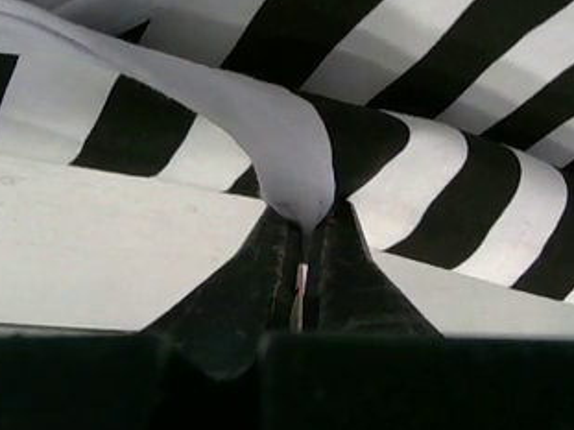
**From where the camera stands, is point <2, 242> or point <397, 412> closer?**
point <397, 412>

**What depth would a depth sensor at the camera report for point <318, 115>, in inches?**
6

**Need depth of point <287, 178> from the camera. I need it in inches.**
5

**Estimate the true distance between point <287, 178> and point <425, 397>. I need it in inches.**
4

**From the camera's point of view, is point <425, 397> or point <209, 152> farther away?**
point <209, 152>

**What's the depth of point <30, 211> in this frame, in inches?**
9

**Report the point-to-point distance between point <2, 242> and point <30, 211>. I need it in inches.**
1

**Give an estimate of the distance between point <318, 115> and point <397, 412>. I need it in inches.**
5

